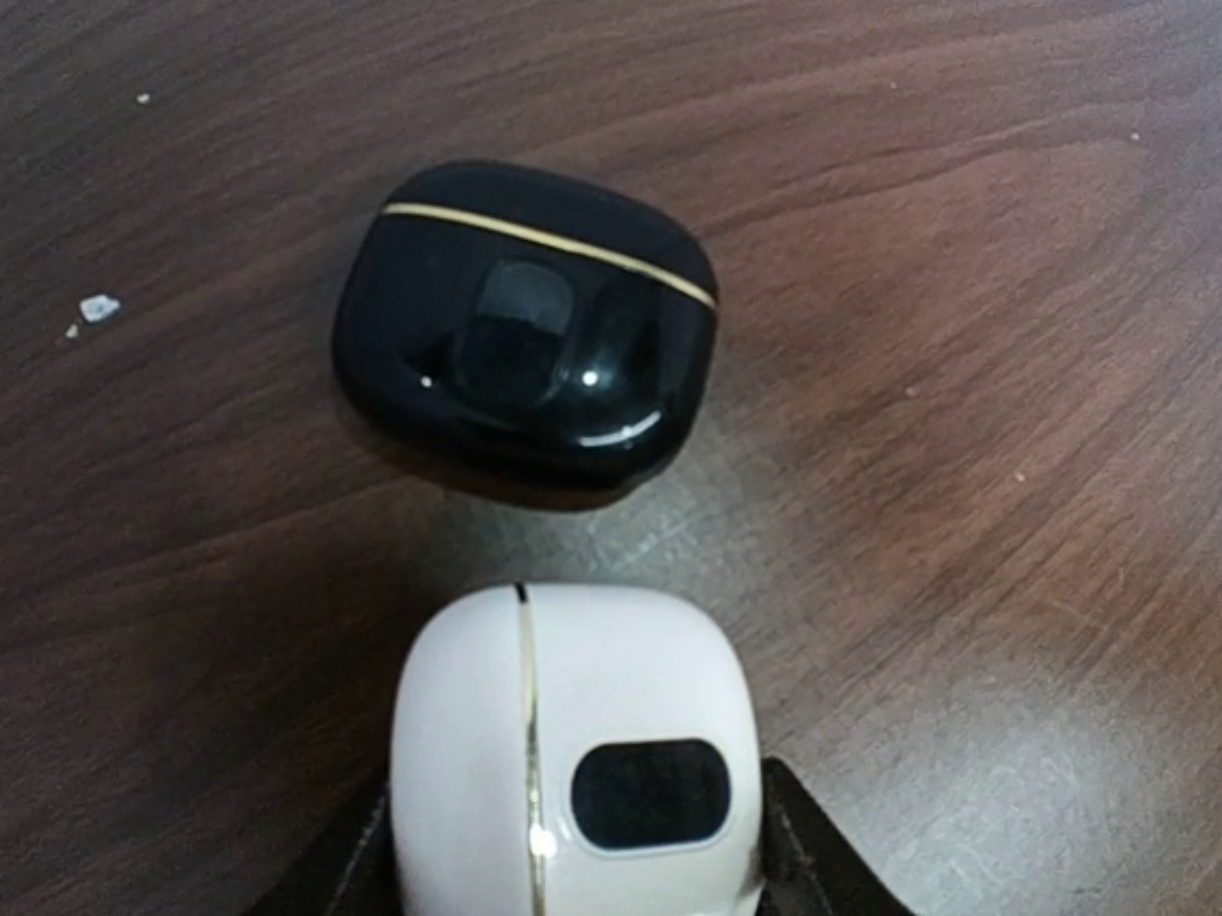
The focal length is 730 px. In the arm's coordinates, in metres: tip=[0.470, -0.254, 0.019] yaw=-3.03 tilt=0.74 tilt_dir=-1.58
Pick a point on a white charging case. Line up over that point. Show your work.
White charging case: pixel (574, 766)
Where the gripper would land: (580, 796)
Gap right in the picture ~ -0.004 m
Gap up in the picture ~ 0.010 m
Picture right, in the arm's axes = (cos(yaw), sin(yaw)) = (cos(-3.03), sin(-3.03)) = (-0.994, -0.111)
Picture up, in the arm's axes = (-sin(yaw), cos(yaw)) = (0.111, -0.994)
Move = gap right * picture right + gap up * picture up = -0.004 * (-0.994, -0.111) + 0.010 * (0.111, -0.994) = (0.005, -0.009) m
Goal = tip + move = (0.470, -0.254) + (0.005, -0.009) = (0.475, -0.263) m
Distance to move = sqrt(0.005**2 + (-0.009)**2) = 0.010 m
Already lined up (within 0.02 m)? 0.010 < 0.02, so yes
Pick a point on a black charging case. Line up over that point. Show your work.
Black charging case: pixel (526, 324)
Where the gripper would land: (580, 796)
Gap right in the picture ~ -0.009 m
Gap up in the picture ~ 0.062 m
Picture right, in the arm's axes = (cos(yaw), sin(yaw)) = (cos(-3.03), sin(-3.03)) = (-0.994, -0.111)
Picture up, in the arm's axes = (-sin(yaw), cos(yaw)) = (0.111, -0.994)
Move = gap right * picture right + gap up * picture up = -0.009 * (-0.994, -0.111) + 0.062 * (0.111, -0.994) = (0.016, -0.061) m
Goal = tip + move = (0.470, -0.254) + (0.016, -0.061) = (0.486, -0.315) m
Distance to move = sqrt(0.016**2 + (-0.061)**2) = 0.063 m
Already lined up (within 0.02 m)? 0.063 >= 0.02, so no
